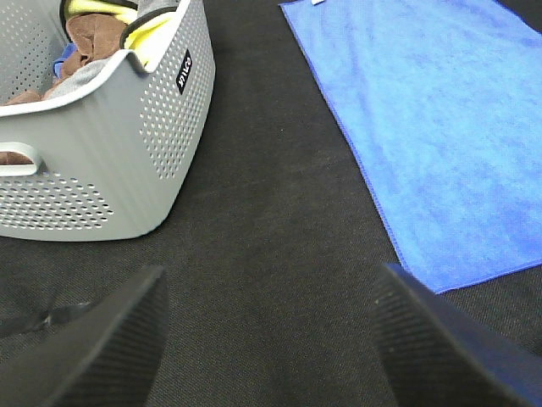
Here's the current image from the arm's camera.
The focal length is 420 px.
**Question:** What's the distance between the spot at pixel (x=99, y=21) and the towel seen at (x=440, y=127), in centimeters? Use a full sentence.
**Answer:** The actual distance between the spot at pixel (x=99, y=21) and the towel seen at (x=440, y=127) is close to 45.4 centimeters.

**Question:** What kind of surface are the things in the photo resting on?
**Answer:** They are resting on a surface covered with black fabric.

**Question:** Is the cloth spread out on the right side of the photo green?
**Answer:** No, the cloth spread out on the right is blue.

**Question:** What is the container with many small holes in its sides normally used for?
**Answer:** It is normally used for holding or carrying things such as laundry.

